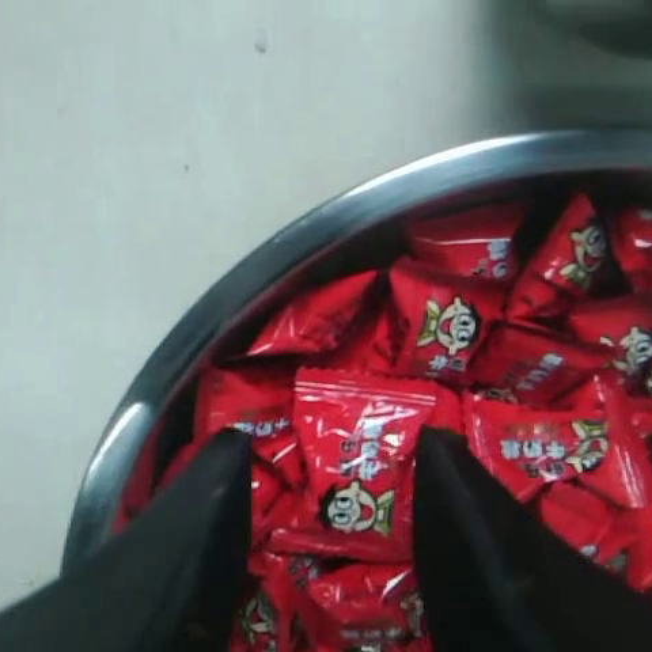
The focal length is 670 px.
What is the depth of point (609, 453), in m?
0.153
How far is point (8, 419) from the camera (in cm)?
18.2
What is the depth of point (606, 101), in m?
0.167
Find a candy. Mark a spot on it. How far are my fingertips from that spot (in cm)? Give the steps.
Where the fingertips would meet: pixel (334, 474), depth ≈ 12.0 cm
Candy: pixel (467, 243), depth ≈ 15.1 cm
Forward = object depth − fingertip depth = 15.1 − 12.0 = 3.1 cm
Right of the fingertips ≈ 3.0 cm
Down from the fingertips ≈ -4.4 cm
Distance = √(forward² + right² + down²) = √(3.1² + 3.0² + (-4.4)²) = 6.2 cm
